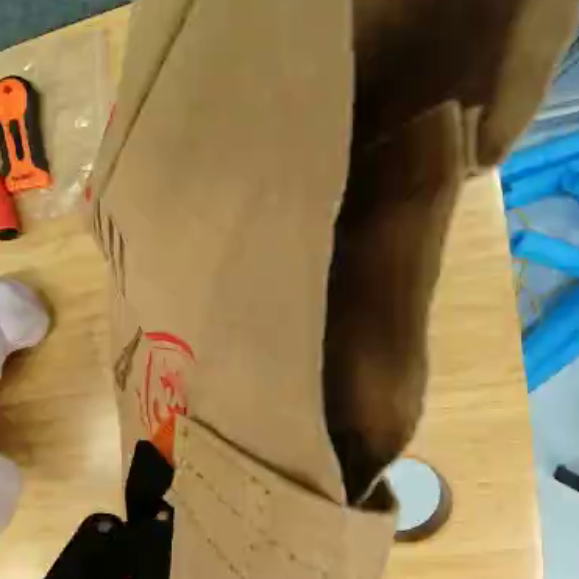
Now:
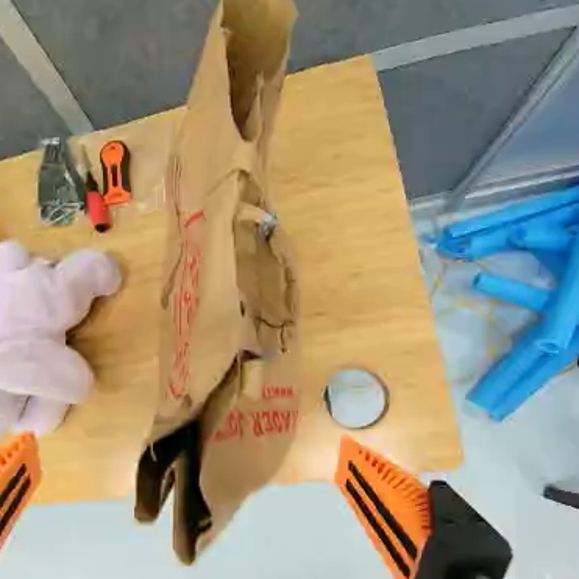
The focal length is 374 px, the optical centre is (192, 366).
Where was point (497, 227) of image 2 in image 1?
[546, 166]
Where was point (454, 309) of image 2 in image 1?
hidden
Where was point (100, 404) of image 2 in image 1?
[43, 498]
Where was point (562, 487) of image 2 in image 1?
[573, 470]
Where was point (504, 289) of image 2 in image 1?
[551, 253]
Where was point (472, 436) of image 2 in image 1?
hidden
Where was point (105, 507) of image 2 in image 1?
hidden
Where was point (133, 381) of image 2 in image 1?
[82, 468]
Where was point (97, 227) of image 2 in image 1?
out of view
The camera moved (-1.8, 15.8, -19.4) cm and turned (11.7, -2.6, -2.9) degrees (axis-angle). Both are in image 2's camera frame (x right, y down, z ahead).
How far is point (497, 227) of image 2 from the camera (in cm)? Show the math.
Same point in image 1: (546, 166)
Lens distortion: too large to triangulate
Estimated depth: about 103.4 cm
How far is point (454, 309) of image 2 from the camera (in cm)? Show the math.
Same point in image 1: hidden, so can't triangulate
Estimated depth: about 113.1 cm
